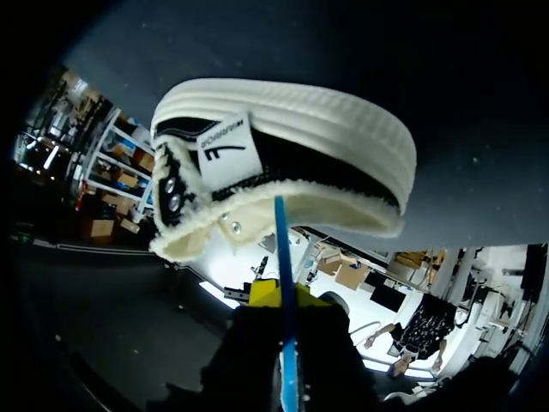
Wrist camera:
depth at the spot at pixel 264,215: 0.15 meters
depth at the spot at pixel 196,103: 0.09 meters
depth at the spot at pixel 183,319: 3.13 meters
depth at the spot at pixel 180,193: 0.09 meters
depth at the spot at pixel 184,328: 2.93 meters
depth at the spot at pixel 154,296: 3.12 meters
